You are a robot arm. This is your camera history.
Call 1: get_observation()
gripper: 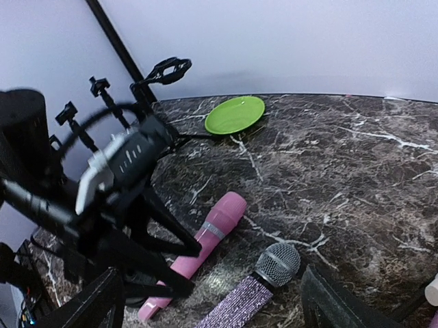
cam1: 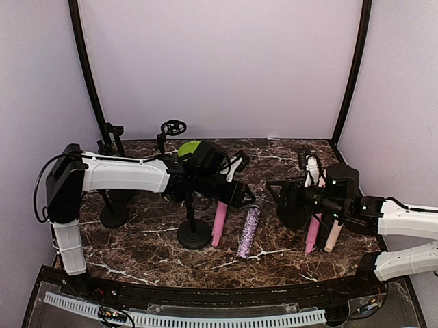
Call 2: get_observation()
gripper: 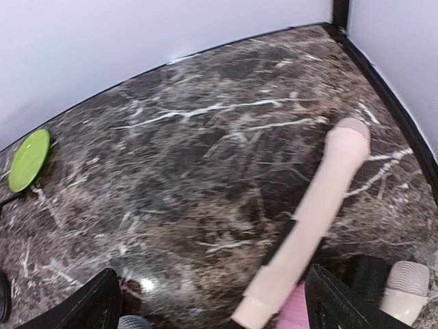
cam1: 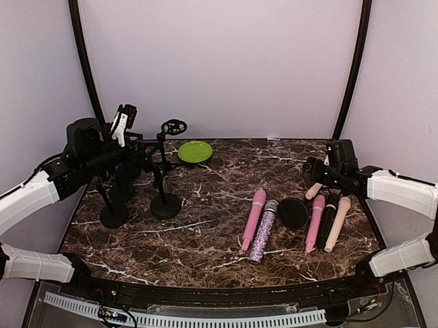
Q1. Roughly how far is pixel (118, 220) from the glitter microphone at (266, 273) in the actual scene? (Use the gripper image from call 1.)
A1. about 17.2 centimeters

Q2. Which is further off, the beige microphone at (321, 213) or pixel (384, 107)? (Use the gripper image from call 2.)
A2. pixel (384, 107)

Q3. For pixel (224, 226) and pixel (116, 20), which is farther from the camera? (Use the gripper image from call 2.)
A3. pixel (116, 20)

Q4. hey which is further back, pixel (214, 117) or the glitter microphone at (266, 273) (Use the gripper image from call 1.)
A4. pixel (214, 117)

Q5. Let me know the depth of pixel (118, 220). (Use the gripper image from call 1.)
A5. about 16.5 centimeters

